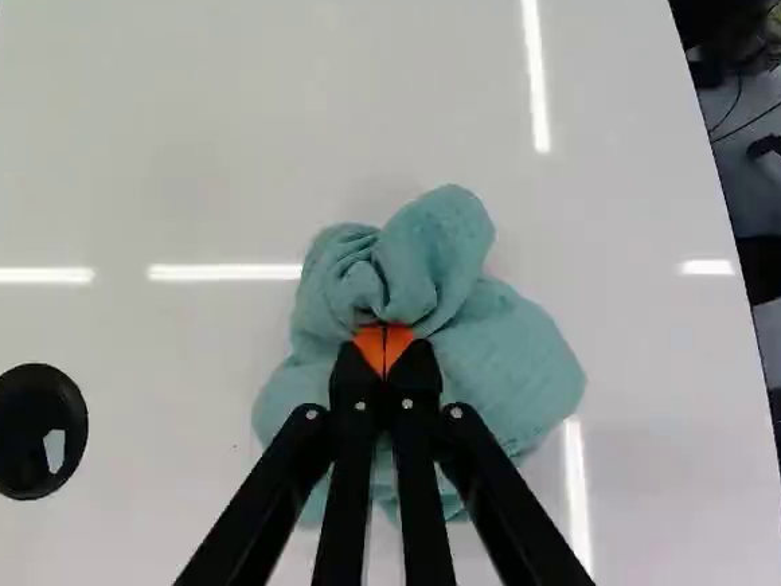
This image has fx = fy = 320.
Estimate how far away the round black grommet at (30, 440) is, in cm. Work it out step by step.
True size ~ 8.5 cm
Edges: (30, 363), (30, 499)
Apparent size = 499 - 363 = 136 px
Distance = focal length * true size / apparent size = 320 * 8.5 / 136 = 20.0 cm
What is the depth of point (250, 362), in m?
0.210
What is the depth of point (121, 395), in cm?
20.4
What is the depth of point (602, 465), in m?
0.201
